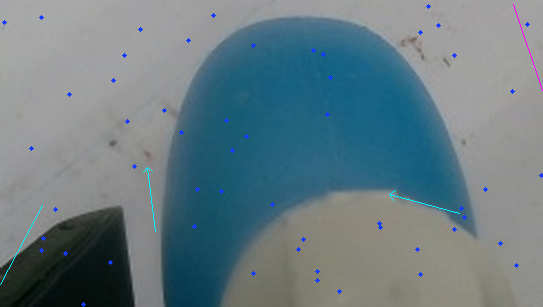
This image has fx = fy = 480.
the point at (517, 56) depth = 0.245 metres
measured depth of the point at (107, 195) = 0.230 metres
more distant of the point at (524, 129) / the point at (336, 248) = the point at (524, 129)
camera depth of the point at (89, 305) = 0.081 metres
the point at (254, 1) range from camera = 0.239 metres
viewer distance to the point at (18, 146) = 0.230 metres
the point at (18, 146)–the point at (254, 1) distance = 0.131 metres
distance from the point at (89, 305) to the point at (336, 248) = 0.054 metres
